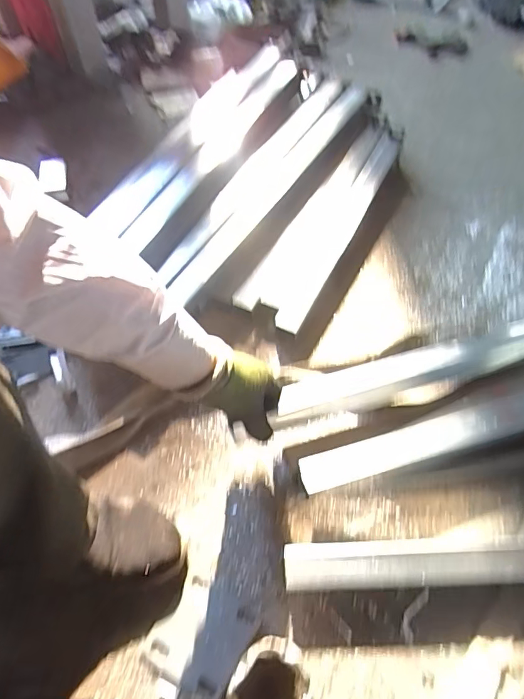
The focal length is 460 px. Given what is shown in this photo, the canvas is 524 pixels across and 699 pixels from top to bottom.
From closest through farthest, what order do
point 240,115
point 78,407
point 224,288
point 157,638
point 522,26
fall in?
1. point 157,638
2. point 78,407
3. point 224,288
4. point 240,115
5. point 522,26

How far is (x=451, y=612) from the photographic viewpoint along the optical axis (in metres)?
0.548

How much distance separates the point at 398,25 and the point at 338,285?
1.432 meters

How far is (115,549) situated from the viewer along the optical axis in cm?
54.7

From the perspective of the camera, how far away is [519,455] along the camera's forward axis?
0.646 m

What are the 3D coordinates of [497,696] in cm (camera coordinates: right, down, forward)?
(26.0, 38.2, 50.3)

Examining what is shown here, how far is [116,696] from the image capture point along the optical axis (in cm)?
51.2

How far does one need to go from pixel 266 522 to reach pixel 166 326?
12.69 inches

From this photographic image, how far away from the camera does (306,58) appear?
1447 mm

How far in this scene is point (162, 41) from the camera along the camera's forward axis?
1.377m

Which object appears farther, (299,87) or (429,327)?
(299,87)

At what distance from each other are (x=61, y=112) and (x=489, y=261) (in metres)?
1.213

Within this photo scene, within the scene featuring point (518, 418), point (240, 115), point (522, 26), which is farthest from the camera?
point (522, 26)

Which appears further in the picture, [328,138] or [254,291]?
[328,138]

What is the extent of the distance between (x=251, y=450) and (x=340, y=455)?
138mm

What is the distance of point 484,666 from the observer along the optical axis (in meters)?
0.517

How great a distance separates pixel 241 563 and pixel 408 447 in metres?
0.269

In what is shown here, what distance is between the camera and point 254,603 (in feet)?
1.838

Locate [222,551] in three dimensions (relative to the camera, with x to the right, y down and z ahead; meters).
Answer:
(-0.052, 0.264, 0.596)

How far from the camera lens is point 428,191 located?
1.058 metres

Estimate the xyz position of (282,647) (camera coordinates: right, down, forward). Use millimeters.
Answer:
(22, 317, 484)

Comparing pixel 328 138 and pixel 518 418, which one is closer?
pixel 518 418

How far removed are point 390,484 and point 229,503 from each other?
8.93 inches
